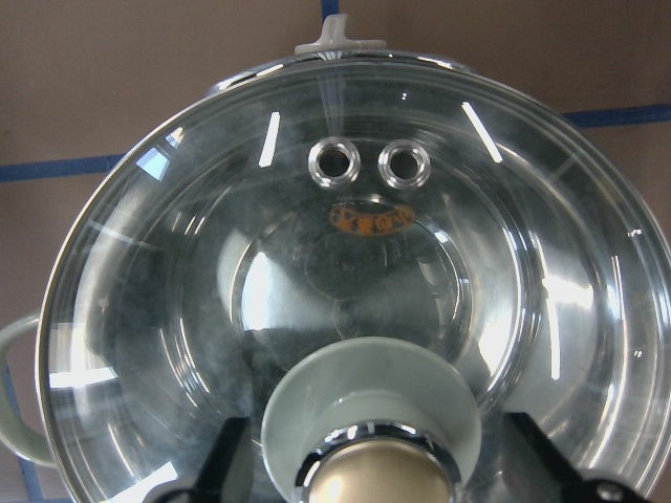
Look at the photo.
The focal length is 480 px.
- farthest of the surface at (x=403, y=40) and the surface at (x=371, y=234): The surface at (x=403, y=40)
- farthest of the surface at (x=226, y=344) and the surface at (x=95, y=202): The surface at (x=226, y=344)
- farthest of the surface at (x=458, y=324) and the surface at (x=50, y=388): The surface at (x=458, y=324)
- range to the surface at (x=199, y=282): 9.8 inches
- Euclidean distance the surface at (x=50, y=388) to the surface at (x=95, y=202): 2.8 inches
